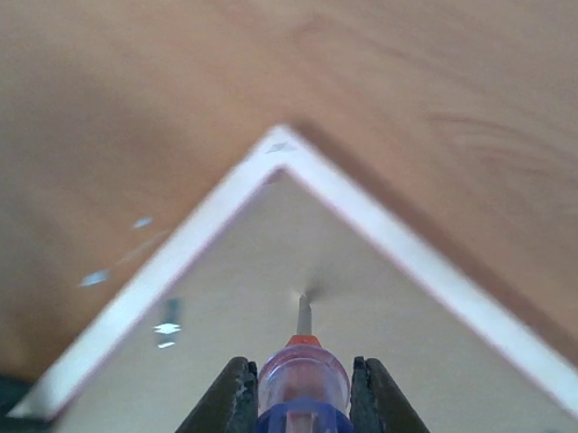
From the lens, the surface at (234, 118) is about 24.8 centimeters away.
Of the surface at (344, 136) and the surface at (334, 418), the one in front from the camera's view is the surface at (334, 418).
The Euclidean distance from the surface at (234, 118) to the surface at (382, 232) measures 10.1 centimeters.
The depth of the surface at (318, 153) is 24.0 centimeters.
